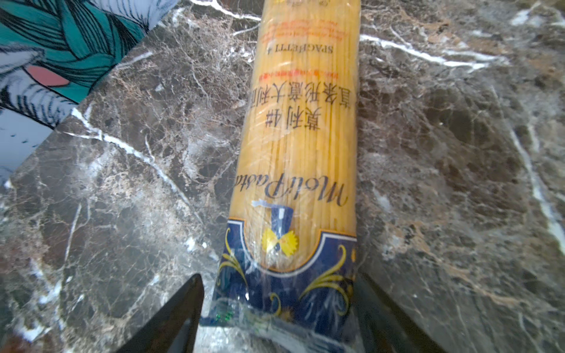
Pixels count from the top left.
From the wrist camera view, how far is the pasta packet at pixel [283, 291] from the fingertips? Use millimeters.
9 mm
